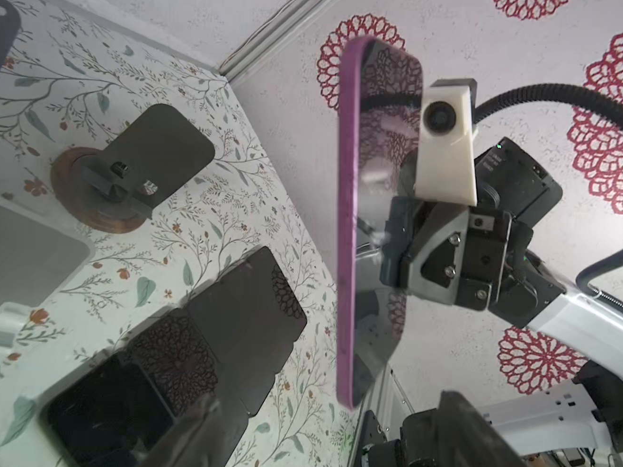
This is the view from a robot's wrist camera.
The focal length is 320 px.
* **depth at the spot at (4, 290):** 21.1 cm
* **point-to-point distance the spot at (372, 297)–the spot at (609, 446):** 44.6 cm
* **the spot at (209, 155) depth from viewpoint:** 31.7 cm
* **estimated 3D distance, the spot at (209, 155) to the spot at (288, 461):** 35.2 cm
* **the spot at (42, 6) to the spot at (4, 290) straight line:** 36.6 cm
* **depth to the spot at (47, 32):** 38.4 cm
